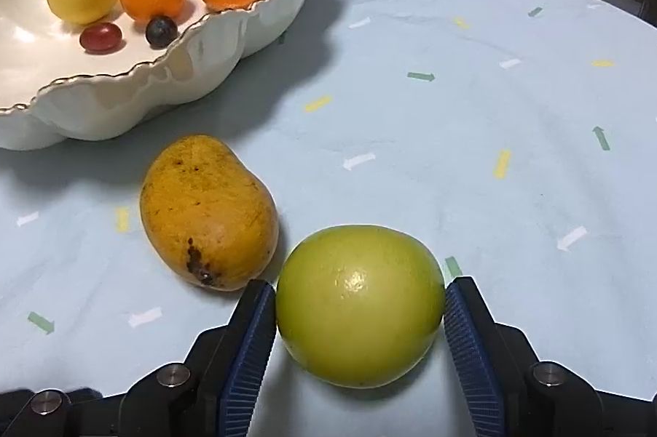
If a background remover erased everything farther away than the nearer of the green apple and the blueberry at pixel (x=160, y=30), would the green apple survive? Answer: Yes.
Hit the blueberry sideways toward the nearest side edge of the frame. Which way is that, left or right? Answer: Left.
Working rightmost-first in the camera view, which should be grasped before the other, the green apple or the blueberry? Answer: The green apple.
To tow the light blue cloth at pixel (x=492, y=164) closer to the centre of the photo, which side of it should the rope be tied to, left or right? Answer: Left.
